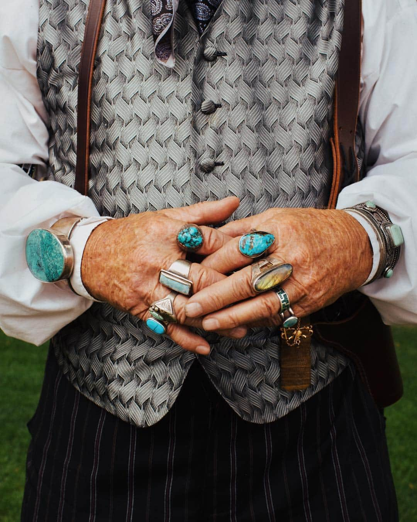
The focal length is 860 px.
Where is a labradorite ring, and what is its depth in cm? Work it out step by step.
Location: (269, 274)
Endpoints: (251, 282), (291, 265)
Apparent size = √((291 - 251)² + (282 - 265)²) = 43 px
Real size ≈ 3.8 cm
Distance = focal length · real size / apparent size = 860 · 3.8 / 43 = 76.0 cm
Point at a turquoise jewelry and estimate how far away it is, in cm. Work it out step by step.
Location: (383, 236)
Endpoints: (368, 201), (392, 274)
Apparent size = √((392 - 368)² + (274 - 201)²) = 77 px
Real size ≈ 7.3 cm
Distance = focal length · real size / apparent size = 860 · 7.3 / 77 = 81.5 cm
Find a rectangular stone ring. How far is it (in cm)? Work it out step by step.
Location: (178, 277)
Endpoints: (172, 263), (185, 295)
Apparent size = √((185 - 172)² + (295 - 263)²) = 35 px
Real size ≈ 3.0 cm
Distance = focal length · real size / apparent size = 860 · 3.0 / 35 = 73.7 cm
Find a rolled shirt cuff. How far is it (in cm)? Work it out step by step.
Location: (78, 251)
Endpoints: (77, 293), (87, 217)
Apparent size = √((87 - 77)² + (293 - 217)²) = 77 px
Real size ≈ 7.2 cm
Distance = focal length · real size / apparent size = 860 · 7.2 / 77 = 80.4 cm
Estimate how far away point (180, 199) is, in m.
0.833
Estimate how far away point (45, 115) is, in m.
0.883
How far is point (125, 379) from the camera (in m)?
0.856
